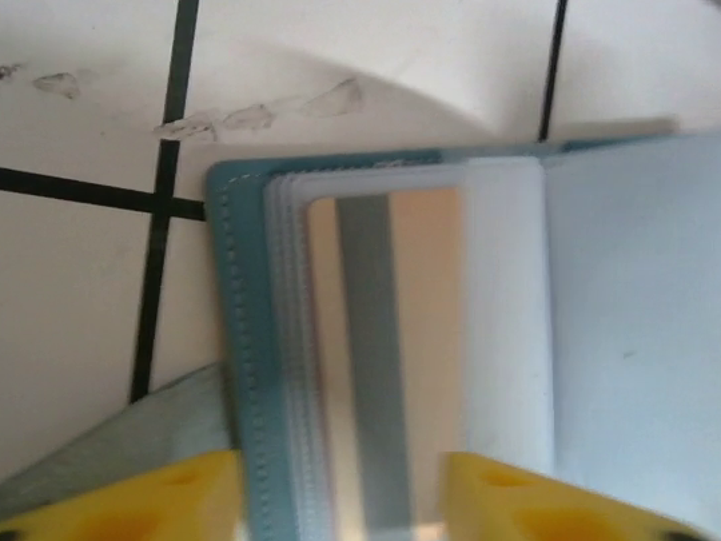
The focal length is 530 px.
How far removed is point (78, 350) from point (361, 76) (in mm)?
84

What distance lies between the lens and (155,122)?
101mm

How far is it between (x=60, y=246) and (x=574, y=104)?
5.50 inches

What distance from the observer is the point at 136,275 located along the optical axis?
0.101 m

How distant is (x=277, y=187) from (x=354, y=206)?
17 mm

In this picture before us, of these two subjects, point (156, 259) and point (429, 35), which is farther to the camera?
point (429, 35)

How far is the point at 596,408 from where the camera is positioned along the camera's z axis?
0.481 ft

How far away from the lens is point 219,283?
0.106m

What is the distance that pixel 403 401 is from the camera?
0.399 ft

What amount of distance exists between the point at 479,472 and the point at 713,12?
18.7cm

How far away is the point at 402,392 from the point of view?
121 millimetres

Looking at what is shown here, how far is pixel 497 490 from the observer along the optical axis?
7.5 centimetres

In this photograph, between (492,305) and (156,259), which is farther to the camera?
(492,305)

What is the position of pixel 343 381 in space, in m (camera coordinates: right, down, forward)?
(-0.004, 0.024, 0.114)

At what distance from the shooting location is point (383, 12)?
124mm

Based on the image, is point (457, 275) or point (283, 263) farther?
point (457, 275)

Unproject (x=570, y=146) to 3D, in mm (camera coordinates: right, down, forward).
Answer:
(60, -36, 156)

